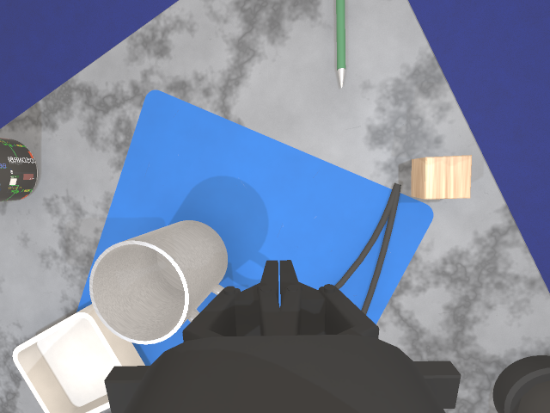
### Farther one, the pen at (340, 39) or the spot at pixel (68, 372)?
The spot at pixel (68, 372) is further.

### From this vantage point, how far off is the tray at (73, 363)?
The tray at (73, 363) sits about 35.2 centimetres away.

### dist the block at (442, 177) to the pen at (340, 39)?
About 15.7 centimetres, straight-line.

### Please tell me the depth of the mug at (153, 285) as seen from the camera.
About 29.5 centimetres from the camera.

